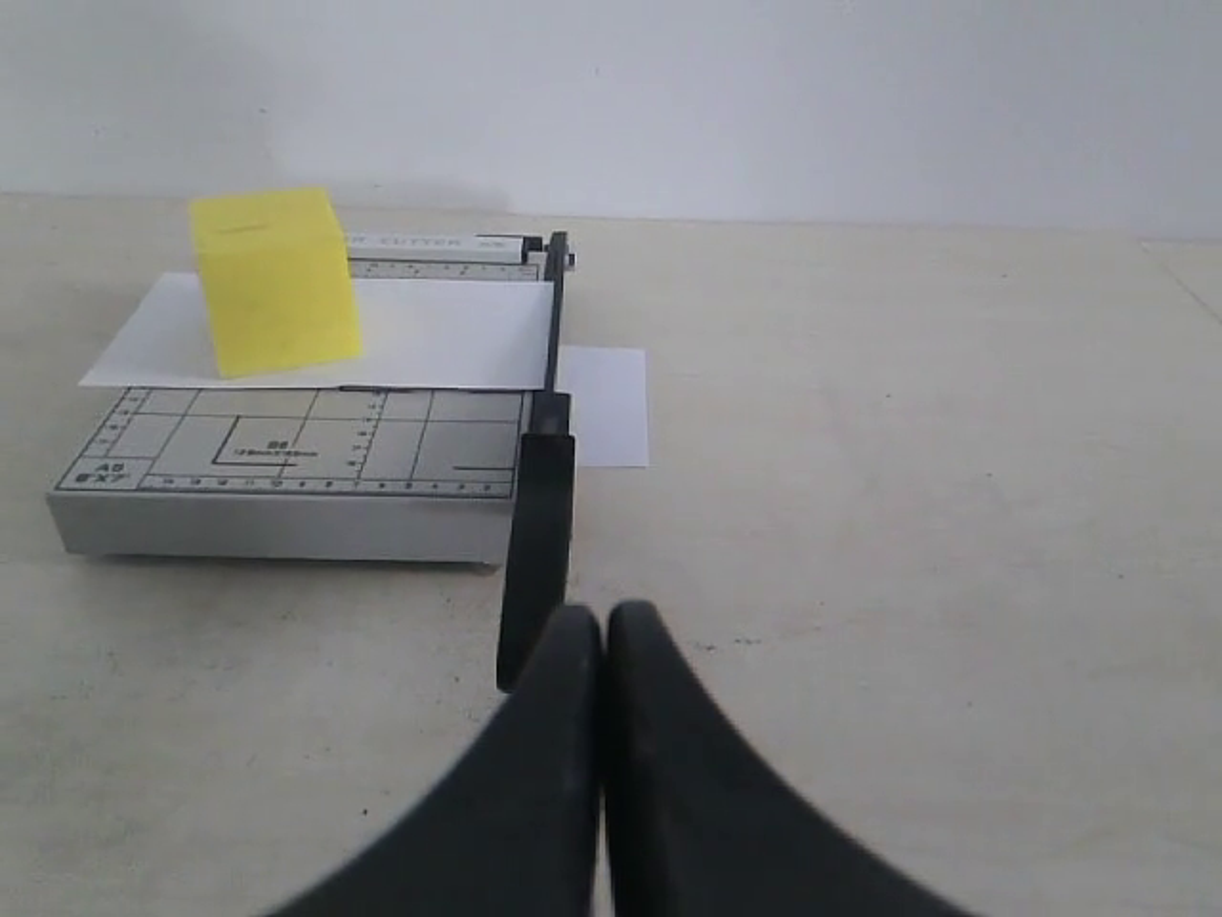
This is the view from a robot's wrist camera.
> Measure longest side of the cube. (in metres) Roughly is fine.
0.08
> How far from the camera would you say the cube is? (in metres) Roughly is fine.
0.40
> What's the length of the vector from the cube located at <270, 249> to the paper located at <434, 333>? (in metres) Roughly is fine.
0.09
